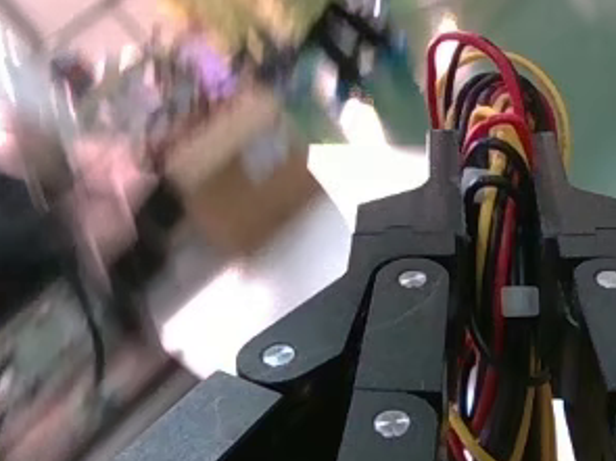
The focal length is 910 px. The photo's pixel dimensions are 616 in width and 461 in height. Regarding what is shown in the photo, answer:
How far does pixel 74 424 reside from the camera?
2.393 metres

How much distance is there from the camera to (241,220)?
7.659 ft

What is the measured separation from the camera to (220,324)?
1.885 meters

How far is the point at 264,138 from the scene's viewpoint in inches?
94.38
